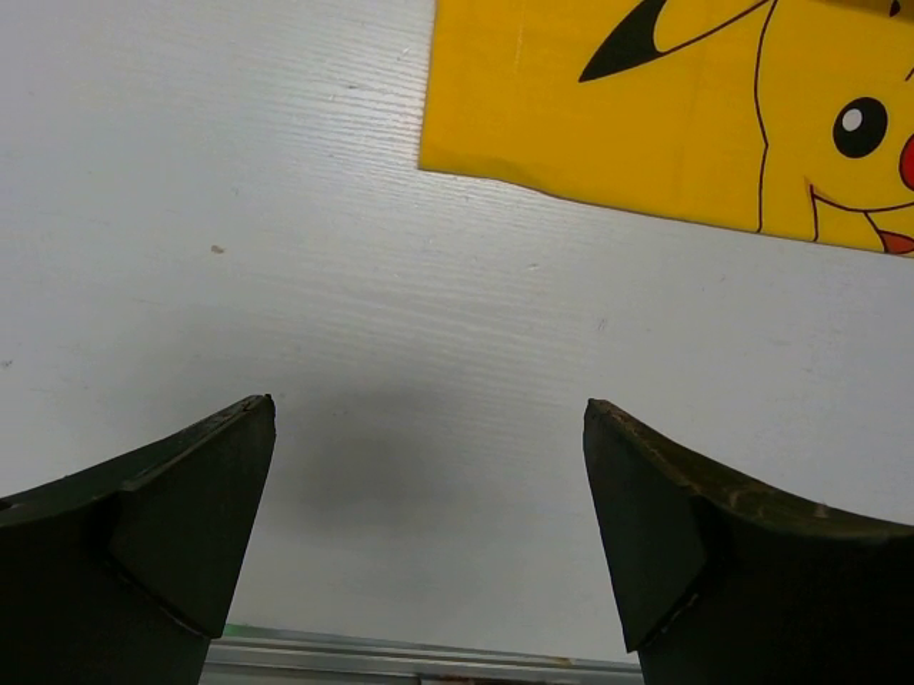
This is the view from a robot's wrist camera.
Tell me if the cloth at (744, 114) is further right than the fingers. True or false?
True.
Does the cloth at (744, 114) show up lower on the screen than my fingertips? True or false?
False.
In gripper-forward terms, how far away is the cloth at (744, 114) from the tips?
Approx. 7.4 inches.
